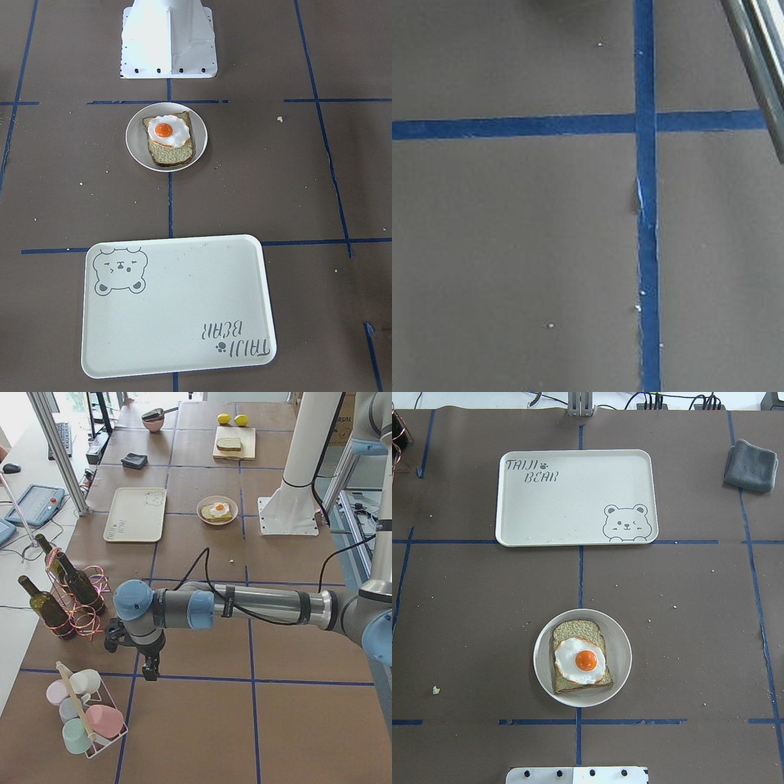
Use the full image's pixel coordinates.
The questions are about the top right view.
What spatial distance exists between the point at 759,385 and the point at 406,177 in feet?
0.70

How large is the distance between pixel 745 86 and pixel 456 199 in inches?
6.32

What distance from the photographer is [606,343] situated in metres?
0.34

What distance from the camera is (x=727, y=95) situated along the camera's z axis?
33.2cm

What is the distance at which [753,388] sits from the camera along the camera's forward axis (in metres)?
0.34

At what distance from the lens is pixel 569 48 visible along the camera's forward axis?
33.7 centimetres

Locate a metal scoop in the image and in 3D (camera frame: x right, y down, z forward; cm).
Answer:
(757,30), at (5.9, -5.8, 22.6)

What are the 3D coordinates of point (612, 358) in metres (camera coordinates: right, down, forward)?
(0.012, 0.084, 0.343)

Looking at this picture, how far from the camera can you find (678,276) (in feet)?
1.11

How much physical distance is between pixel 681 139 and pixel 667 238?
0.05 meters

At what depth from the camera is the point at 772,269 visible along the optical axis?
1.099 ft

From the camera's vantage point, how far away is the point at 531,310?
345mm

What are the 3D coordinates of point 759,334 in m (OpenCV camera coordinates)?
(0.087, 0.071, 0.337)

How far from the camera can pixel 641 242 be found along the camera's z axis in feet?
1.11

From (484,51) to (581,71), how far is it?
52mm
